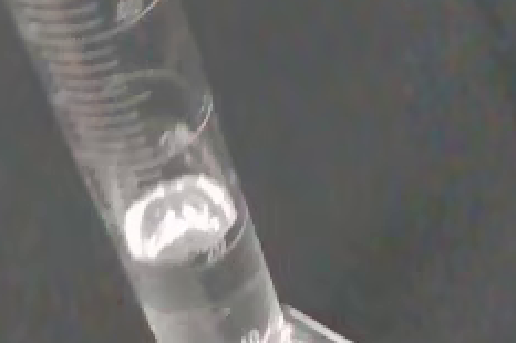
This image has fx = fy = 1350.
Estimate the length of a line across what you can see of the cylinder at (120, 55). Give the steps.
Actual size ≈ 2.7 cm
Opposite edges: (42, 83), (188, 31)
Size in pixels = √((188 − 42)² + (83 − 31)²) = 155 px
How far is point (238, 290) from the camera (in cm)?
26.7
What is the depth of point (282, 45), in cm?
40.2
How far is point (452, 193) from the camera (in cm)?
34.4
